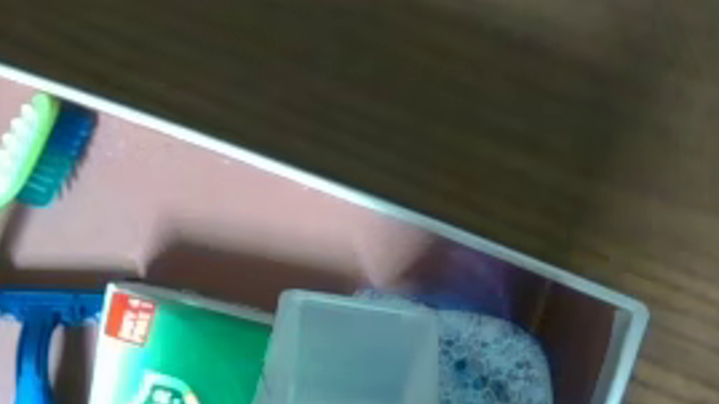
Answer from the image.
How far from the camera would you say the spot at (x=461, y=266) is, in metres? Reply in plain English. The spot at (x=461, y=266) has a depth from the camera of 0.229 m.
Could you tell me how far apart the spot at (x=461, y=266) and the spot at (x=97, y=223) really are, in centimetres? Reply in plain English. Between the spot at (x=461, y=266) and the spot at (x=97, y=223), the distance is 10.0 cm.
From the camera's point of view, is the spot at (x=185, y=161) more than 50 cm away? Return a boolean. False
